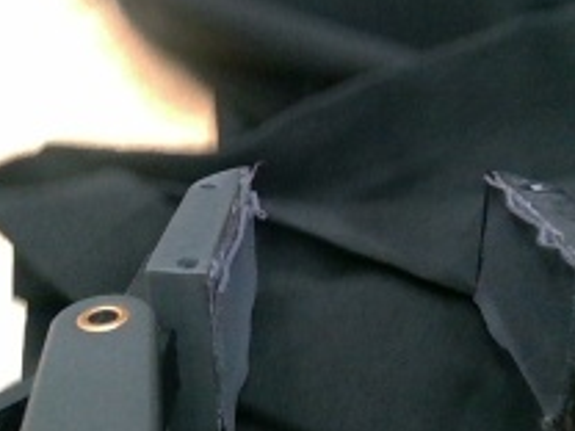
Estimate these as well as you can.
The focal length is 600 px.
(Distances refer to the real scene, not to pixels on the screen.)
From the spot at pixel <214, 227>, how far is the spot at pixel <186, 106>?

approx. 0.117m

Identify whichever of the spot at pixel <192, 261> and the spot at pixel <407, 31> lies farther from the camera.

the spot at pixel <407, 31>

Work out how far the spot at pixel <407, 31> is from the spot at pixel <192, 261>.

approx. 0.155m

